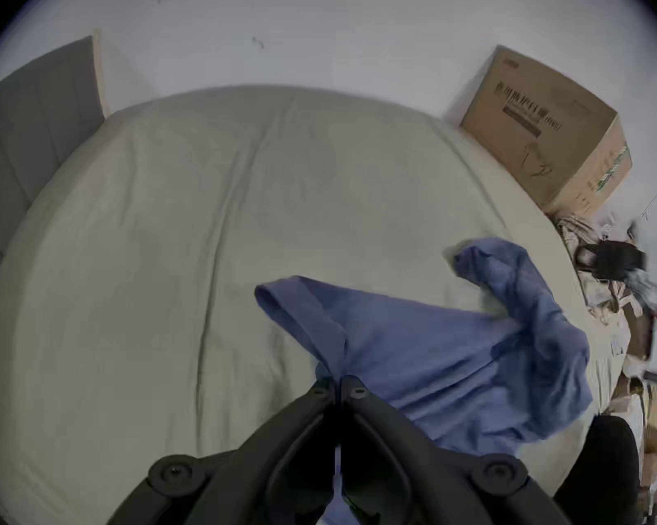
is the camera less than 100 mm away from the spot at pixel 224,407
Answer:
No
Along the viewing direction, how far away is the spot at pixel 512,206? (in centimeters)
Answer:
Around 53.0 cm
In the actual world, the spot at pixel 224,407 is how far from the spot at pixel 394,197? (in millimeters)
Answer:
Around 359 mm
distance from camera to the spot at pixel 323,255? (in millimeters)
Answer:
Around 256 mm
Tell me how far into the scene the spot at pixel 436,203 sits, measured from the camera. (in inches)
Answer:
Around 15.2 in
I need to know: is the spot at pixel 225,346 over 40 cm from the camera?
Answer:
No
